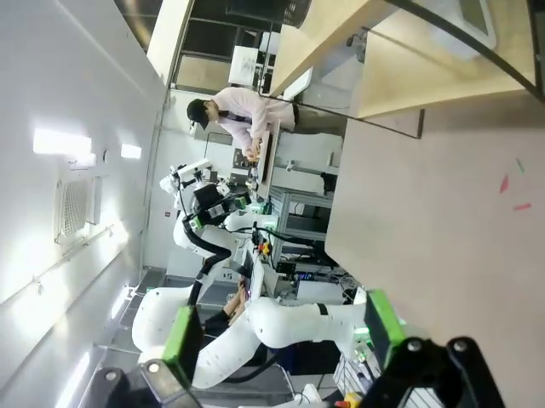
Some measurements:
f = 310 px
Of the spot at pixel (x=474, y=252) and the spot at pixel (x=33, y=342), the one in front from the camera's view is the spot at pixel (x=474, y=252).
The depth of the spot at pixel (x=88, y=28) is 1.97 m.
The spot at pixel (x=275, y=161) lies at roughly 2.20 m from the camera.
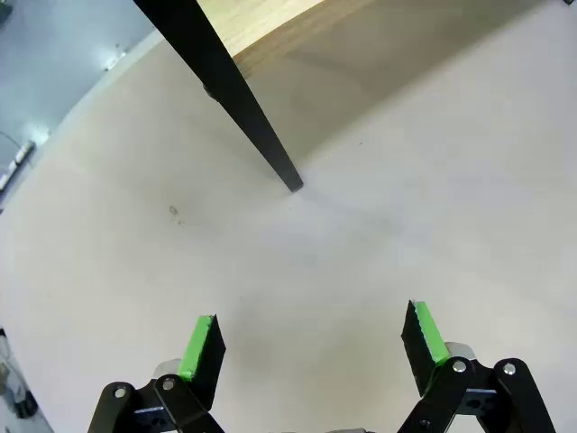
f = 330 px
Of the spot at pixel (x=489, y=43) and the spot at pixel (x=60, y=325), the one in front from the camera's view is the spot at pixel (x=489, y=43).
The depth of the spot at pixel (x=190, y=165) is 0.26 m.
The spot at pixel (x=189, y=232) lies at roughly 0.26 m from the camera.
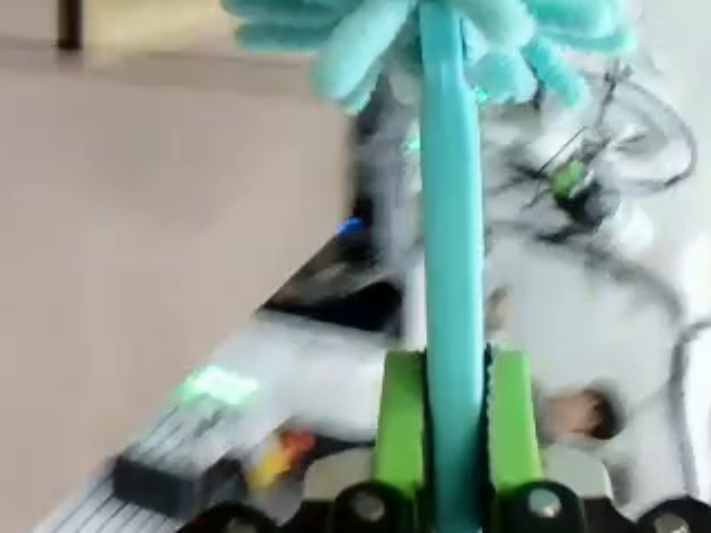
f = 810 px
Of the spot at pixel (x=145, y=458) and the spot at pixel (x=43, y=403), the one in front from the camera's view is the spot at pixel (x=43, y=403).
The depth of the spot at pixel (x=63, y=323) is 0.58 m.
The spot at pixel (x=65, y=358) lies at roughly 0.59 m from the camera.
